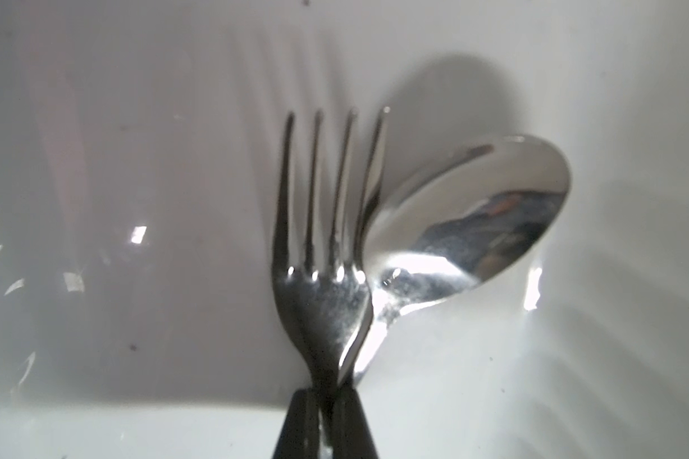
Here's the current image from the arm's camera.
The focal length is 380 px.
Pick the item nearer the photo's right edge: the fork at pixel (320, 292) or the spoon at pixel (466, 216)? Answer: the spoon
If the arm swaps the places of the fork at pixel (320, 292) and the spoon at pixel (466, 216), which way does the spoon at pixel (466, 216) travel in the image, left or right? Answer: left
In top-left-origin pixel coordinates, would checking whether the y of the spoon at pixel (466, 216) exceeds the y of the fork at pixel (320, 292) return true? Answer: no
